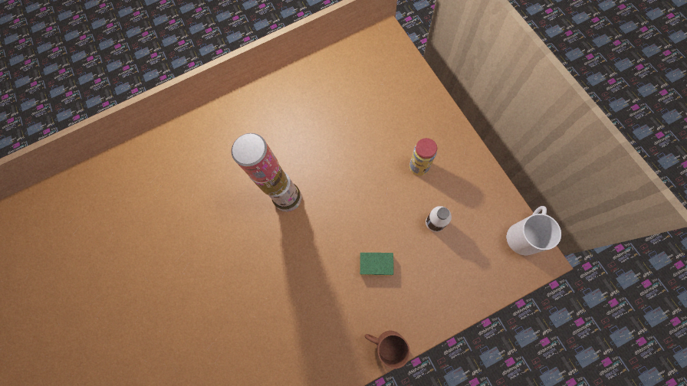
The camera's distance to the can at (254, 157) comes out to 714mm.
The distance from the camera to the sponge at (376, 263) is 964mm.
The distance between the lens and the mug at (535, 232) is 988mm.
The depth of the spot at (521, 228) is 902mm.
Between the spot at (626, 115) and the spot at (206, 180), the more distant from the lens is the spot at (626, 115).
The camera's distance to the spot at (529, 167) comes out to 1266mm.
